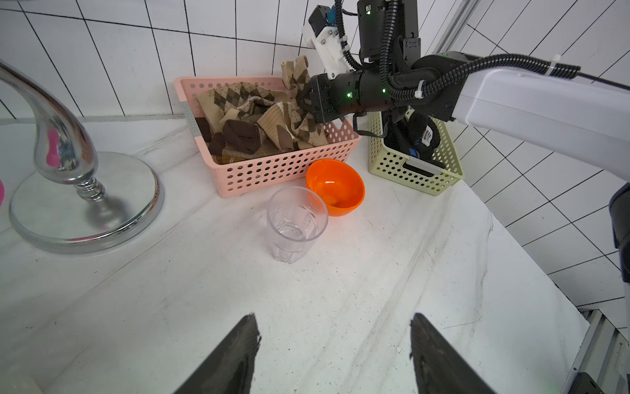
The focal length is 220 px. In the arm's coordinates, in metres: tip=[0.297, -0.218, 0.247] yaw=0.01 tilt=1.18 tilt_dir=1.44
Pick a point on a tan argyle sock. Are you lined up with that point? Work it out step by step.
Tan argyle sock: pixel (295, 72)
Where the gripper would land, going straight down: (263, 367)
Gap right in the picture ≈ -0.030 m (as if seen from straight overhead; perspective puts the point's pixel right of the landing spot)
Gap up in the picture ≈ 0.390 m
Picture right, in the arm's axes = (cos(yaw), sin(yaw)) = (cos(0.01), sin(0.01)) = (1.000, 0.010)
Picture up, in the arm's axes = (-sin(yaw), cos(yaw)) = (-0.010, 1.000)
Move = gap right × picture right + gap up × picture up = -0.030 × (1.000, 0.010) + 0.390 × (-0.010, 1.000) = (-0.034, 0.390) m
Goal = tip + move = (0.297, -0.218) + (-0.034, 0.390) = (0.263, 0.172) m
Length of the move = √((-0.034)² + 0.390²) = 0.391 m
Lined up (within 0.02 m)? 0.391 ≥ 0.02, so no
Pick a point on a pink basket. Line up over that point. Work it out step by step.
Pink basket: pixel (273, 170)
Where the gripper would land, going straight down: (263, 367)
Gap right in the picture ≈ -0.033 m (as if seen from straight overhead; perspective puts the point's pixel right of the landing spot)
Gap up in the picture ≈ 0.254 m
Picture right, in the arm's axes = (cos(yaw), sin(yaw)) = (cos(0.01), sin(0.01)) = (1.000, 0.010)
Picture up, in the arm's axes = (-sin(yaw), cos(yaw)) = (-0.010, 1.000)
Move = gap right × picture right + gap up × picture up = -0.033 × (1.000, 0.010) + 0.254 × (-0.010, 1.000) = (-0.036, 0.254) m
Goal = tip + move = (0.297, -0.218) + (-0.036, 0.254) = (0.261, 0.036) m
Length of the move = √((-0.036)² + 0.254²) = 0.257 m
Lined up already (within 0.02 m)? 0.257 ≥ 0.02, so no
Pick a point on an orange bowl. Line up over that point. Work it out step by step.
Orange bowl: pixel (335, 189)
Where the gripper would land, going straight down: (263, 367)
Gap right in the picture ≈ 0.091 m
Gap up in the picture ≈ 0.267 m
Picture right, in the arm's axes = (cos(yaw), sin(yaw)) = (cos(0.01), sin(0.01)) = (1.000, 0.010)
Picture up, in the arm's axes = (-sin(yaw), cos(yaw)) = (-0.010, 1.000)
Move = gap right × picture right + gap up × picture up = 0.091 × (1.000, 0.010) + 0.267 × (-0.010, 1.000) = (0.088, 0.268) m
Goal = tip + move = (0.297, -0.218) + (0.088, 0.268) = (0.385, 0.050) m
Length of the move = √(0.088² + 0.268²) = 0.282 m
Lined up already (within 0.02 m)? 0.282 ≥ 0.02, so no
